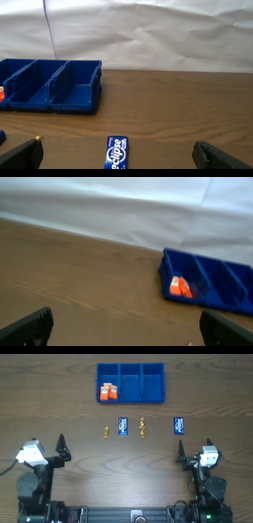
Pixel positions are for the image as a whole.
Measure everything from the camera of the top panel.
Can you see if the tray @ (36, 85) is left of the fingertips? Yes
I want to know how far the tray @ (36, 85) is from the camera. A rough figure will do. 47 centimetres
